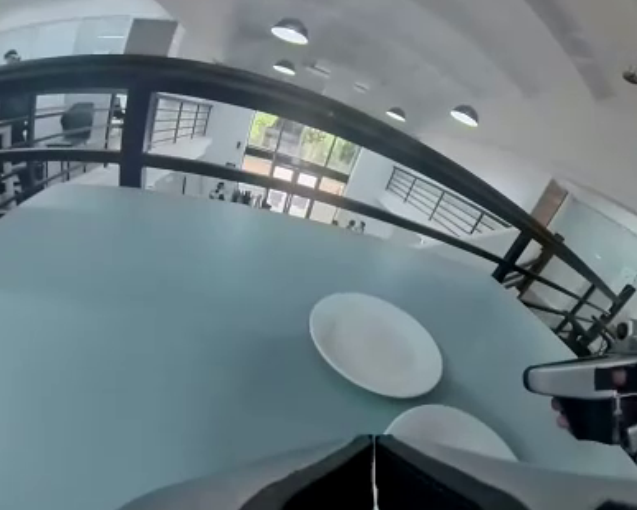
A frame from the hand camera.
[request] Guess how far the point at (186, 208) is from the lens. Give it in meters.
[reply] 0.44 meters
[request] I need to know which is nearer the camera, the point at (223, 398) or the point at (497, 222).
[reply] the point at (223, 398)
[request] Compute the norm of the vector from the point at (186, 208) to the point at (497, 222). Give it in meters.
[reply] 5.56 meters
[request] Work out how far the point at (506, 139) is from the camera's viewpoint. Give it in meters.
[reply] 4.41 meters
